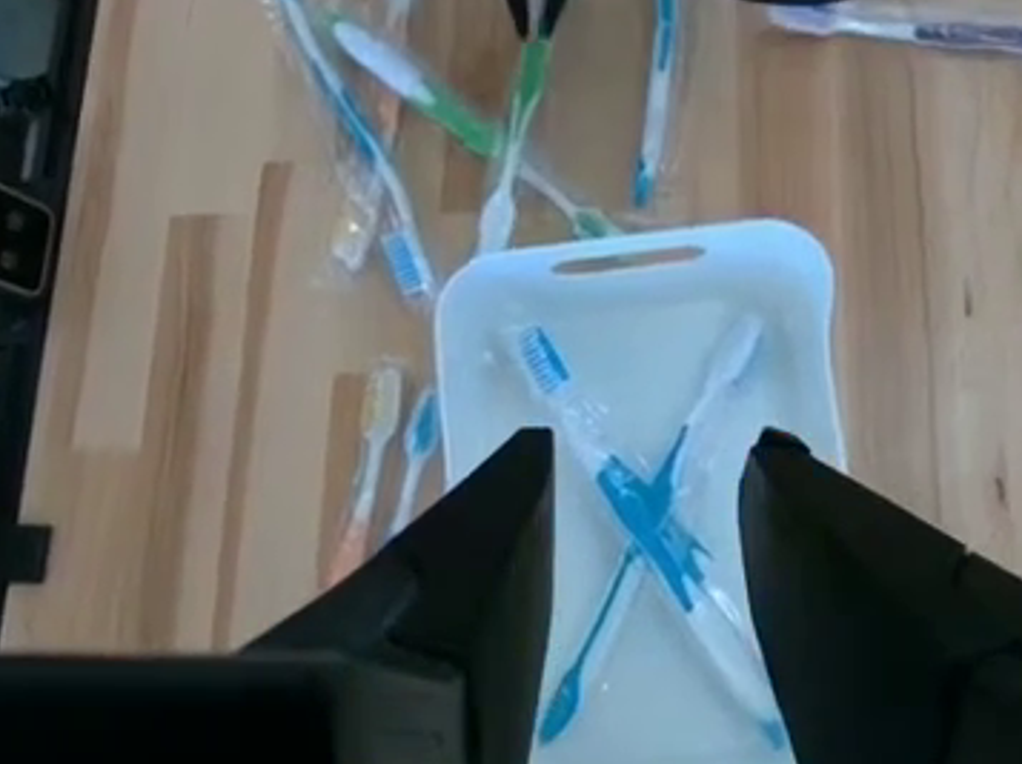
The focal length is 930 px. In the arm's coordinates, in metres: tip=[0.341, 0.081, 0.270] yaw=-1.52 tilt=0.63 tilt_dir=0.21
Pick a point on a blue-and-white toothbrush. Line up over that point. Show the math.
Blue-and-white toothbrush: at (671, 550)
Spot straight below the gripper: (663, 533)
Gap right in the picture ≈ 0.003 m
Gap up in the picture ≈ -0.007 m
Picture right, in the arm's axes = (cos(yaw), sin(yaw)) = (cos(-1.52), sin(-1.52)) = (0.051, -0.999)
Picture up, in the arm's axes = (-sin(yaw), cos(yaw)) = (0.999, 0.051)
Move = gap right * picture right + gap up * picture up = 0.003 * (0.051, -0.999) + (-0.007) * (0.999, 0.051) = (-0.007, -0.003) m
New position = tip + move = (0.341, 0.081) + (-0.007, -0.003) = (0.334, 0.078) m
Distance to move = sqrt((-0.007)^2 + (-0.003)^2) = 0.008 m
Lined up already (within 0.02 m)? 0.008 < 0.02, so yes
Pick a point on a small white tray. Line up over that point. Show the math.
Small white tray: at (634, 296)
Spot straight below the gripper: (663, 533)
Gap right in the picture ≈ -0.009 m
Gap up in the picture ≈ 0.092 m
Picture right, in the arm's axes = (cos(yaw), sin(yaw)) = (cos(-1.52), sin(-1.52)) = (0.051, -0.999)
Picture up, in the arm's axes = (-sin(yaw), cos(yaw)) = (0.999, 0.051)
Move = gap right * picture right + gap up * picture up = -0.009 * (0.051, -0.999) + 0.092 * (0.999, 0.051) = (0.091, 0.014) m
New position = tip + move = (0.341, 0.081) + (0.091, 0.014) = (0.432, 0.095) m
Distance to move = sqrt(0.091^2 + 0.014^2) = 0.092 m
Lined up already (within 0.02 m)? 0.092 >= 0.02, so no
